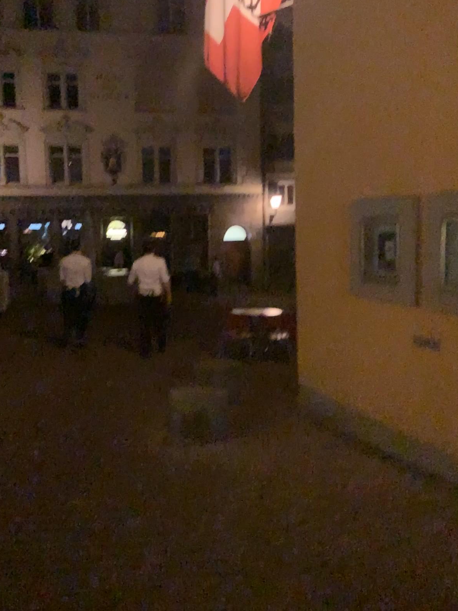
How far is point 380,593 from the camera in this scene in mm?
2819

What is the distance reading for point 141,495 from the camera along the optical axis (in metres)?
3.98

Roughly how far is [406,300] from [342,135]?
4.70 ft

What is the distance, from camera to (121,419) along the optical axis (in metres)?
5.01

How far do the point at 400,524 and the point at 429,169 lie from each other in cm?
208

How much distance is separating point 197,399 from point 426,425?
1.83 m

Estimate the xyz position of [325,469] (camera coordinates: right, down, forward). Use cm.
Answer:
(65, 111, 427)

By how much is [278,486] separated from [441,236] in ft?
6.16

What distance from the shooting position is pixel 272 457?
4486 millimetres

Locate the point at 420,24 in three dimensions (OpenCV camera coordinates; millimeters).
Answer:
(1169, -1712, 3748)

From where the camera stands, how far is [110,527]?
3.48 m

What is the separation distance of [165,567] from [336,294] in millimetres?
2521

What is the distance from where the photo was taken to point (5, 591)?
2.79 meters

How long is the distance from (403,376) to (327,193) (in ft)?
5.11

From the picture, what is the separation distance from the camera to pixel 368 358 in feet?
14.8

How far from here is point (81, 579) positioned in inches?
115

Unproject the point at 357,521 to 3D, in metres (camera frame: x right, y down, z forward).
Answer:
(0.72, 1.22, 3.55)

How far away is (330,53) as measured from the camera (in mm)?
4675
